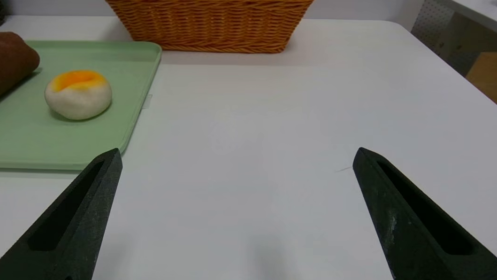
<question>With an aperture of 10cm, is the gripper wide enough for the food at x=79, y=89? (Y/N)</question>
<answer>Y</answer>
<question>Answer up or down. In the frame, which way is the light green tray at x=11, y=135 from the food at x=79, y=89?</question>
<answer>down</answer>
